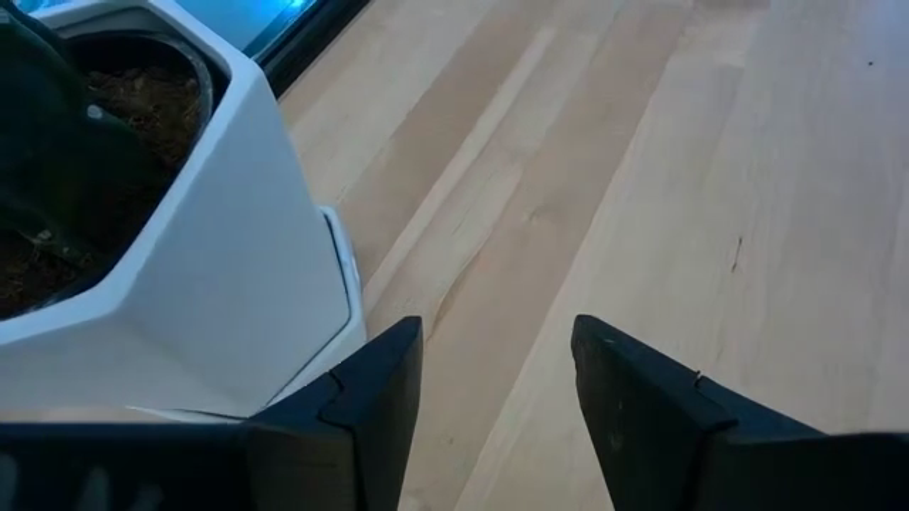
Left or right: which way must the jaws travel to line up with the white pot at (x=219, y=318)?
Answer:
Left.
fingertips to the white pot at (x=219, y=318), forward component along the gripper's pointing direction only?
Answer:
2.6 cm.
